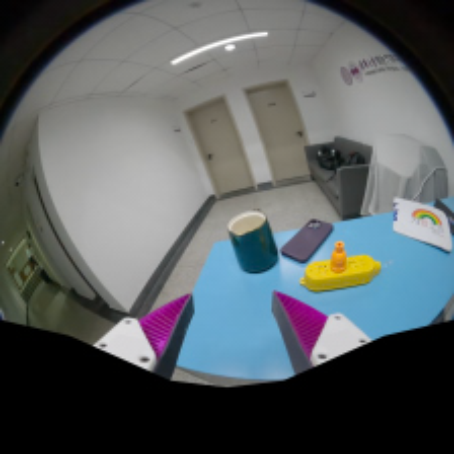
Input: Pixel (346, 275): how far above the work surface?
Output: 33 mm
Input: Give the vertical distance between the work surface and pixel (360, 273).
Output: 31 mm
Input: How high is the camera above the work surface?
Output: 293 mm
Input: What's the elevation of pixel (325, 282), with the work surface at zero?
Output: 25 mm
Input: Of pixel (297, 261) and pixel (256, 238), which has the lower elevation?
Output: pixel (297, 261)
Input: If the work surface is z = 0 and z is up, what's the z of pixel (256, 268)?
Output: 19 mm
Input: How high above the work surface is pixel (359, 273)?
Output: 32 mm
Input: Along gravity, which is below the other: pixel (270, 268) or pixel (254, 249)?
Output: pixel (270, 268)
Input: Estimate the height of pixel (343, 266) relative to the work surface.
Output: 45 mm
